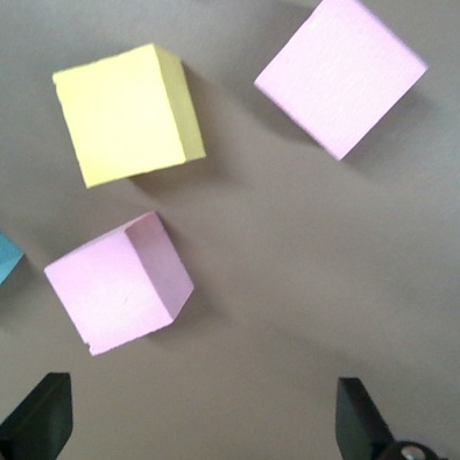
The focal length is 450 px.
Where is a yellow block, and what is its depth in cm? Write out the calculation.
Location: (127, 105)
Opposite edges: (113, 57), (147, 171)
Span in pixels = sqrt((147 - 113)^2 + (171 - 57)^2) = 119 px
Actual span ≈ 6.2 cm
Depth = focal length * actual span / span in pixels = 450 * 6.2 / 119 = 23.4 cm
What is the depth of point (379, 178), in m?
0.29
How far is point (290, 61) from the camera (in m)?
0.22
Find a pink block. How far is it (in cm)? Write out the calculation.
Location: (341, 72)
Opposite edges: (295, 119), (384, 25)
Span in pixels = sqrt((384 - 295)^2 + (119 - 25)^2) = 129 px
Actual span ≈ 6.0 cm
Depth = focal length * actual span / span in pixels = 450 * 6.0 / 129 = 20.9 cm
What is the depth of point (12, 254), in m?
0.33
